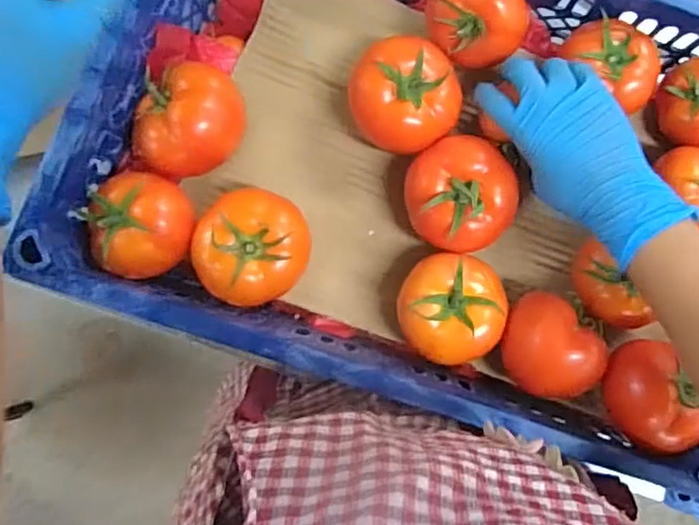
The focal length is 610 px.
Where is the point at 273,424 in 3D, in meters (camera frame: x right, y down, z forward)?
(-0.034, 0.076, 0.310)

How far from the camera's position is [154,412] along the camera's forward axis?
1.48m

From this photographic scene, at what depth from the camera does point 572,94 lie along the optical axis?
1.279ft

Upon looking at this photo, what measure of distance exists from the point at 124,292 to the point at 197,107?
0.435 feet

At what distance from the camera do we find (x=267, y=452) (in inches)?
11.32

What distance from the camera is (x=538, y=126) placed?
398 millimetres

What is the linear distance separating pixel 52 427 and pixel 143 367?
0.19 meters

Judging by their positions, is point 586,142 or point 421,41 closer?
point 586,142

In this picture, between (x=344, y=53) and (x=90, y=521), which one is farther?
(x=90, y=521)

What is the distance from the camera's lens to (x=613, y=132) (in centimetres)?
38.4

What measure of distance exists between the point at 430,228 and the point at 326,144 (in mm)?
115

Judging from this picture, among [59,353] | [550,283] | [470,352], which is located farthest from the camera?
[59,353]

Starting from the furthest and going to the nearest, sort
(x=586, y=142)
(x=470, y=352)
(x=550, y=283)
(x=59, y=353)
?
(x=59, y=353), (x=550, y=283), (x=470, y=352), (x=586, y=142)

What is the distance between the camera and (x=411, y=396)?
40.1 centimetres

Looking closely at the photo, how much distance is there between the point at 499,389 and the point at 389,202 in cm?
16.7

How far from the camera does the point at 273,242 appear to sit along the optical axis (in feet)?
1.42

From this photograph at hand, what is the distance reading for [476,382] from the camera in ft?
1.50

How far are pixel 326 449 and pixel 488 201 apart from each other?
0.22m

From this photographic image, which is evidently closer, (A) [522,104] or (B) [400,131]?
(A) [522,104]

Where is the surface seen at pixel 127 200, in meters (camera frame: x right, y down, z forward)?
(-0.147, -0.045, 0.437)

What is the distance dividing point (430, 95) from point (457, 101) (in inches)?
1.04

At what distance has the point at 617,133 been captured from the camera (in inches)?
15.12

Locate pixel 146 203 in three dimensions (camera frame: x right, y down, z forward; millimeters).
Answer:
(-134, -42, 434)
